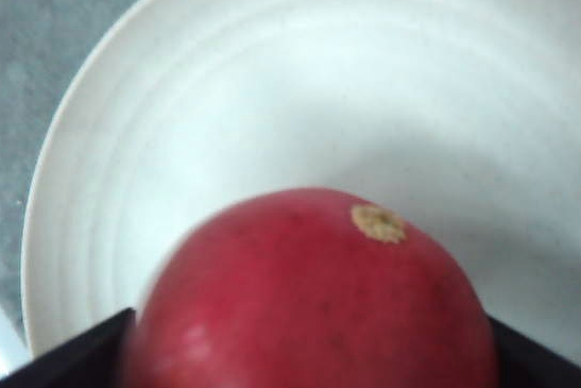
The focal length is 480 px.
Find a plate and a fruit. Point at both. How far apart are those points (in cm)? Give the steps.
Plate: pixel (444, 86), depth ≈ 12.6 cm
Fruit: pixel (309, 331), depth ≈ 7.5 cm
Gap in the image plane ≈ 6.3 cm
Depth gap = 12.6 - 7.5 = 5.1 cm
Distance = sqrt(gap in the image plane^2 + depth gap^2) = sqrt(6.3^2 + 5.1^2) = 8.1 cm
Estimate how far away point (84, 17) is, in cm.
18.1
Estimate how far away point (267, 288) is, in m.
0.08
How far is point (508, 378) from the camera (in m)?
0.10
